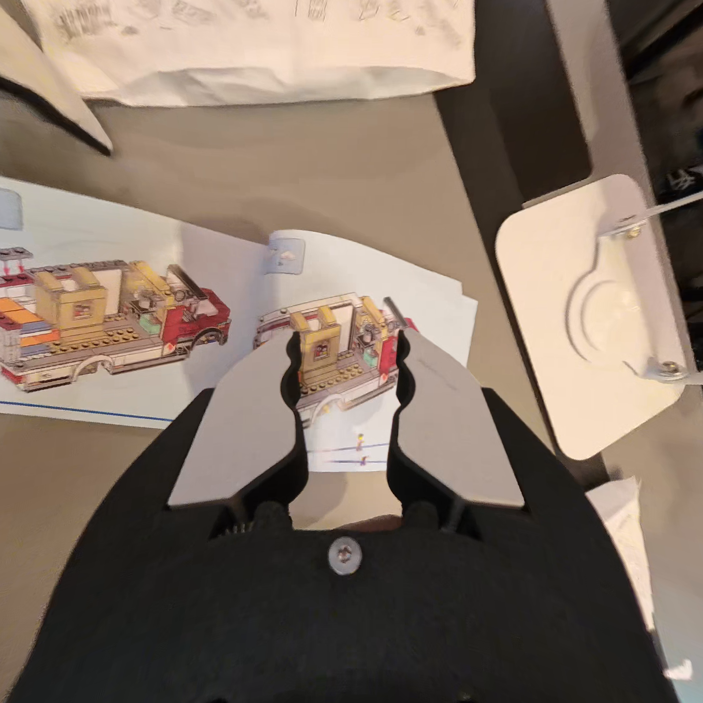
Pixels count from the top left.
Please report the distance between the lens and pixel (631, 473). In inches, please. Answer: 11.3
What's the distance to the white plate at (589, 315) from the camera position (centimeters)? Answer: 25.3
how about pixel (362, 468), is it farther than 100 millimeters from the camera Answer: Yes.
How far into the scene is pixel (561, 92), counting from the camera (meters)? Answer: 0.250
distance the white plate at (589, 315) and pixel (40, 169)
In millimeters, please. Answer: 396
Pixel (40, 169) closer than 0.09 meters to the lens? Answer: No.
